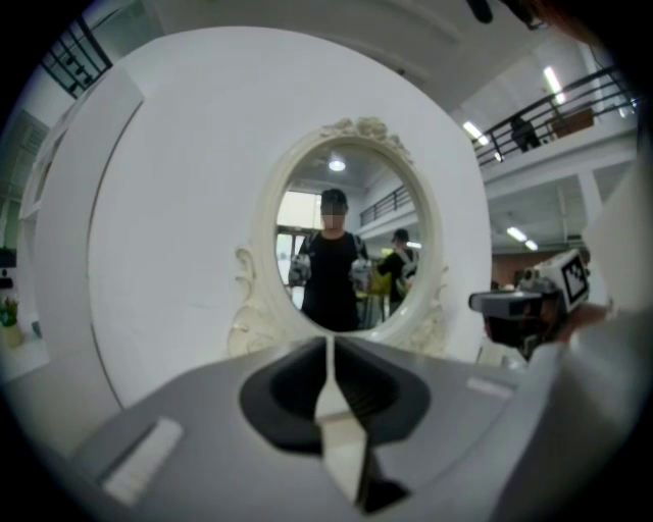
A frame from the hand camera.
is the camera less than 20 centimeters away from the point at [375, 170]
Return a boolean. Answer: False
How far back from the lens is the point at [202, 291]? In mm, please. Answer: I'd estimate 323 millimeters.
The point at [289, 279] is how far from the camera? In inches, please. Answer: Somewhere near 14.6 inches.
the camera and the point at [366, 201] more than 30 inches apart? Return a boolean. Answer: False
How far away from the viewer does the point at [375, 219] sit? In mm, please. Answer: Its depth is about 443 millimeters.
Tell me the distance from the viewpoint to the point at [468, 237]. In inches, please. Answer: Maybe 19.2 inches.
